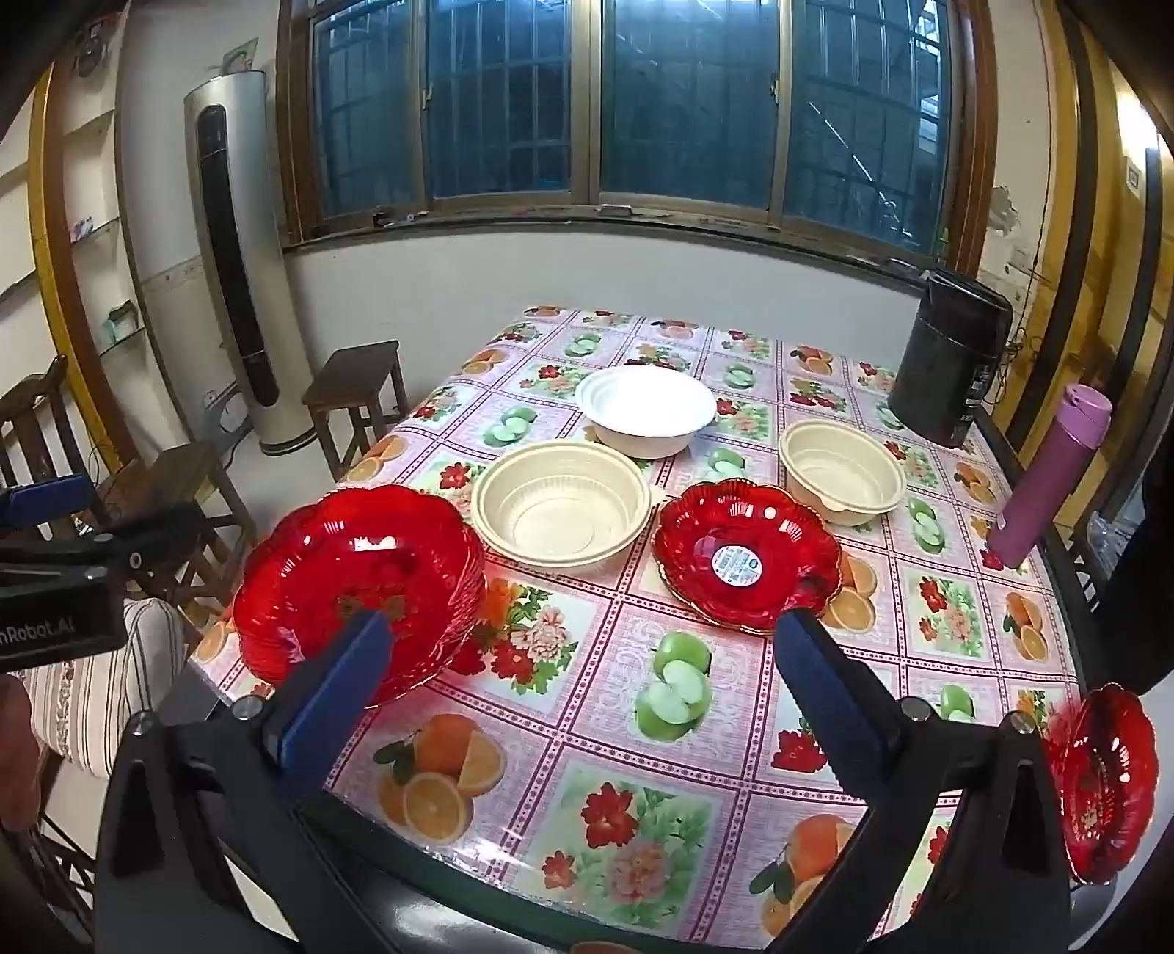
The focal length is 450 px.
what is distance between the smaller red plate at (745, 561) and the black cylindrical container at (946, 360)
0.443m
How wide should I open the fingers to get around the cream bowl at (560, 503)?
0.145m
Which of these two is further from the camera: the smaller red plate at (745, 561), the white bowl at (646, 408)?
the white bowl
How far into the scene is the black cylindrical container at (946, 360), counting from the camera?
0.452m
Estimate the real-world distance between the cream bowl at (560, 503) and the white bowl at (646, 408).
0.164m
